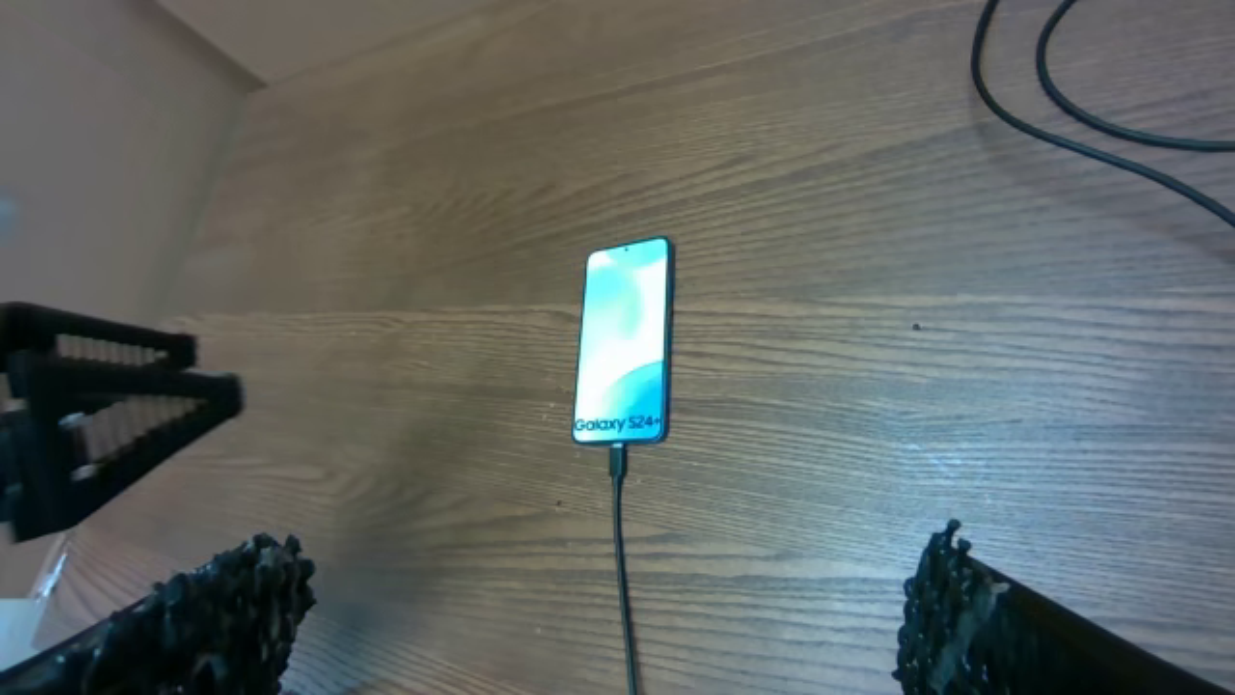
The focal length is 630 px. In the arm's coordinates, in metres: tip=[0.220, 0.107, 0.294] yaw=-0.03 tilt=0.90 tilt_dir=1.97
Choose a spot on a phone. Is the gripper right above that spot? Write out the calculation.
Phone: at (628, 277)
Going straight down, the gripper lands at: (867, 582)
Error right in the picture ≈ -0.148 m
Error up in the picture ≈ 0.222 m
Picture right, in the arm's axes = (cos(yaw), sin(yaw)) = (cos(-0.03), sin(-0.03)) = (1.000, -0.030)
Picture up, in the arm's axes = (-sin(yaw), cos(yaw)) = (0.030, 1.000)
Move = error right × picture right + error up × picture up = -0.148 × (1.000, -0.030) + 0.222 × (0.030, 1.000) = (-0.141, 0.226) m
Target = tip + move = (0.220, 0.107) + (-0.141, 0.226) = (0.079, 0.333) m
Distance to move = √((-0.141)² + 0.226²) = 0.266 m
Lined up (within 0.02 m)? 0.266 ≥ 0.02, so no
